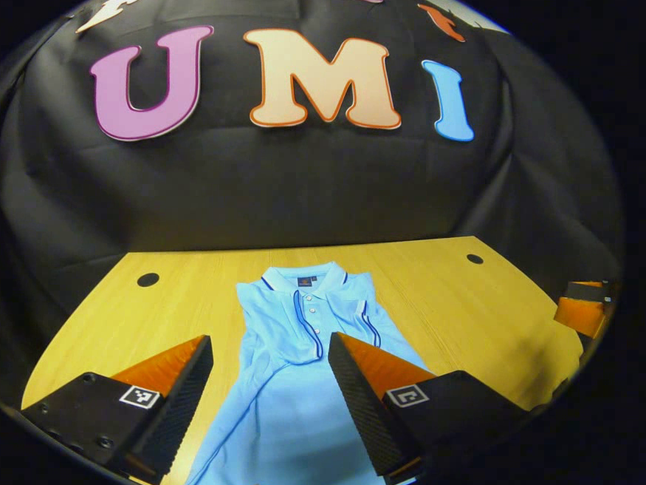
Prompt: How far is pixel 213,80 from me, looking through this camera?
Response: ~313 mm

Prompt: Between pixel 173,129 and pixel 396,128, which is nearer the lens?
Response: Pixel 173,129

Prompt: What depth does the camera see pixel 411,301 at?
Response: ~408 mm

